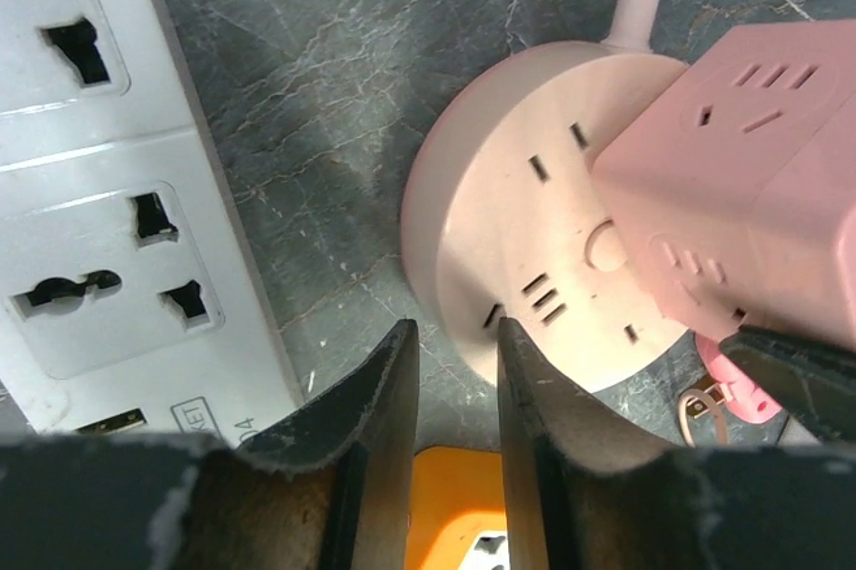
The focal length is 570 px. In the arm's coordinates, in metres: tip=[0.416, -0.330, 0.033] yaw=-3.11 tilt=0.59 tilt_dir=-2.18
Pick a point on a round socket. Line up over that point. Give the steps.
Round socket: at (513, 246)
Where the gripper would land: (455, 329)
Offset right in the picture ≈ 0.015 m
Offset up in the picture ≈ 0.024 m
Picture right, in the arm's axes = (cos(yaw), sin(yaw)) = (cos(-3.11), sin(-3.11)) = (-1.000, -0.032)
Picture up, in the arm's axes = (-sin(yaw), cos(yaw)) = (0.032, -1.000)
Move = offset right · picture right + offset up · picture up = 0.015 · (-1.000, -0.032) + 0.024 · (0.032, -1.000) = (-0.014, -0.024) m
Goal = tip + move = (0.416, -0.330) + (-0.014, -0.024) = (0.402, -0.354) m
Length of the move = √((-0.014)² + (-0.024)²) = 0.028 m
Lined up before the move (within 0.02 m)? 0.028 ≥ 0.02, so no
